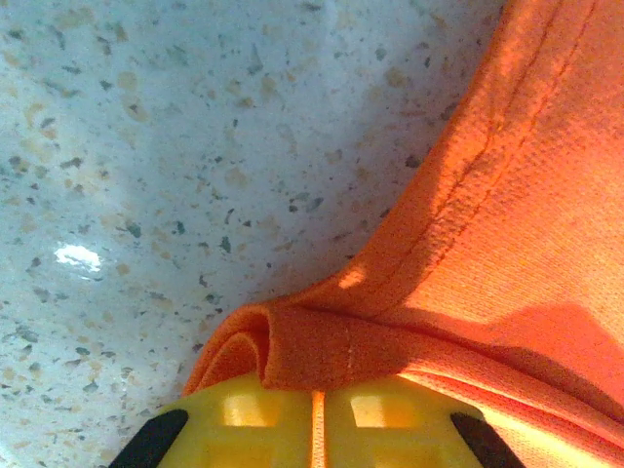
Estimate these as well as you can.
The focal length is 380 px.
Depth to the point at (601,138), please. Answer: 7.6 centimetres.
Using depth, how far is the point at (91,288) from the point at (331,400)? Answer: 5.1 centimetres.
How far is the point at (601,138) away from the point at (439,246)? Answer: 3.9 centimetres.
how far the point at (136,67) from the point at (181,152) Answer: 1.5 centimetres.
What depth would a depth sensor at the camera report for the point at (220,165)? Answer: 6.8 centimetres.
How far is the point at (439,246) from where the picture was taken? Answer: 7.9 centimetres.
